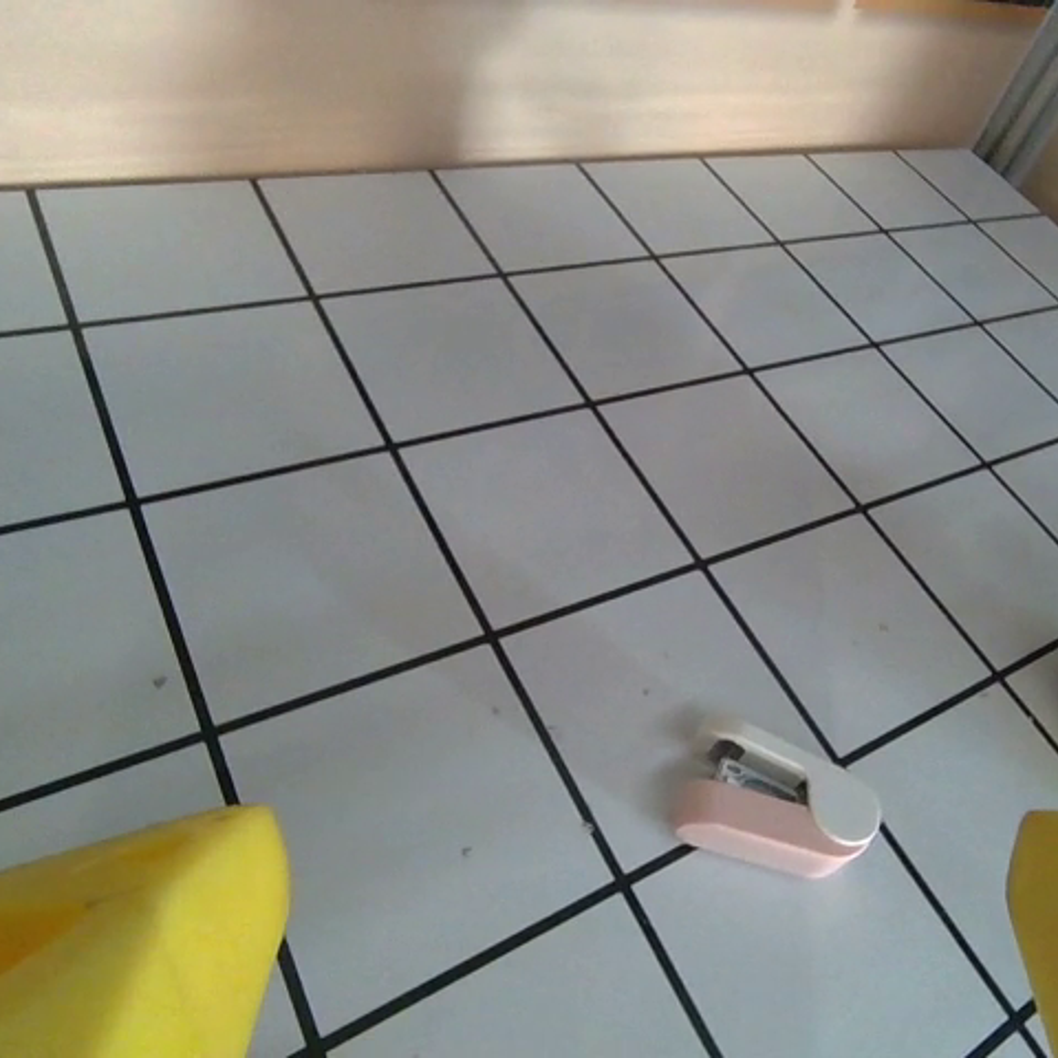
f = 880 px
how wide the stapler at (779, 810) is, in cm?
4.1
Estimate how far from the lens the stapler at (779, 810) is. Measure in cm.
28.8
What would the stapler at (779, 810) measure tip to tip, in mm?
60
